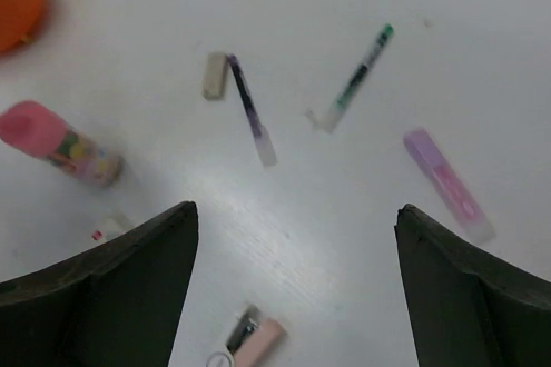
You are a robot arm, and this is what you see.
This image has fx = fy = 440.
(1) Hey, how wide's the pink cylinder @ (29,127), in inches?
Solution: 1.4
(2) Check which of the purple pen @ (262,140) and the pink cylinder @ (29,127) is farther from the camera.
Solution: purple pen
